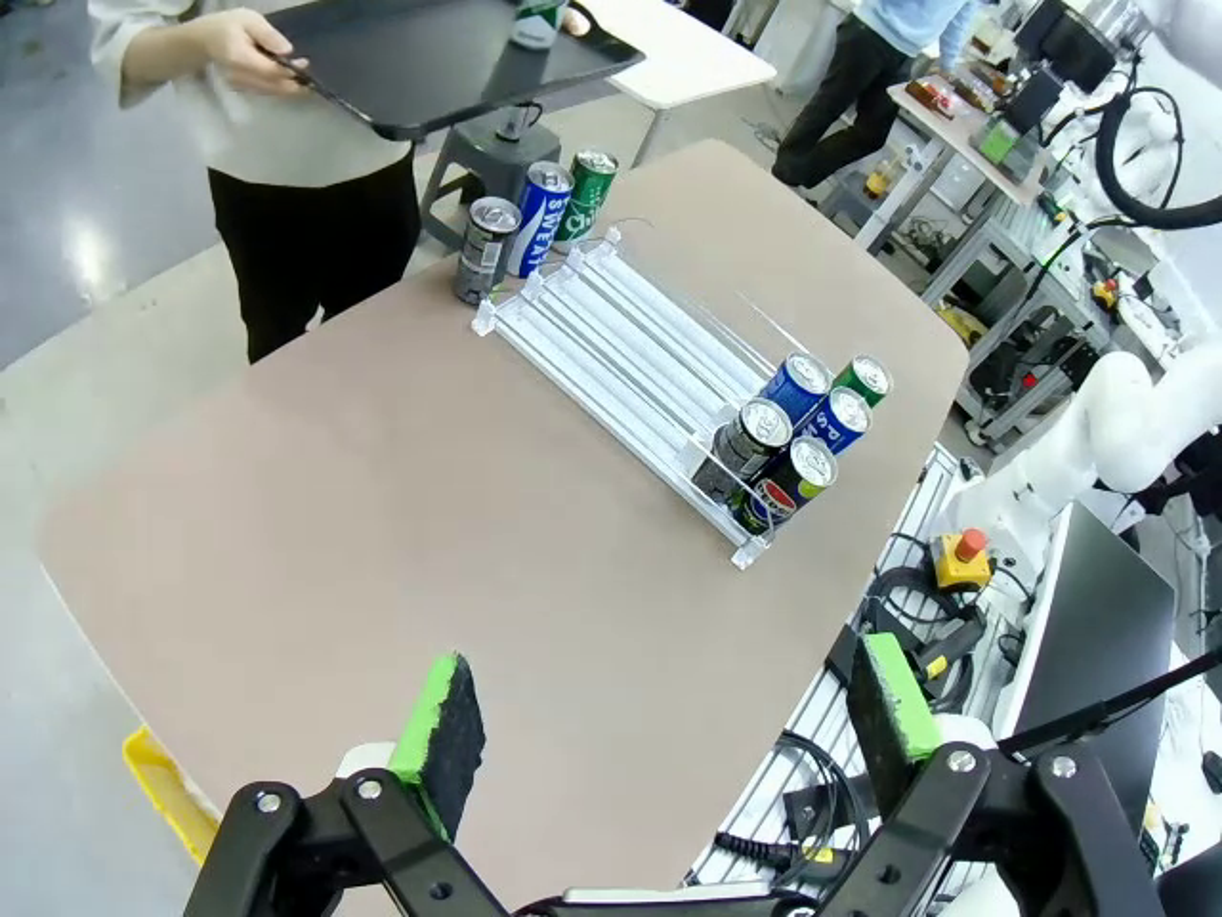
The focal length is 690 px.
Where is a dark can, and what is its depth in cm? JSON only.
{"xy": [757, 434], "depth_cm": 60.3}
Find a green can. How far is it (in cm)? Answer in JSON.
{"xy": [596, 167], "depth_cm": 72.9}
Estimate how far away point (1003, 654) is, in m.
0.93
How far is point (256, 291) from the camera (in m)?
0.99
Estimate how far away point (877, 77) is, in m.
2.23
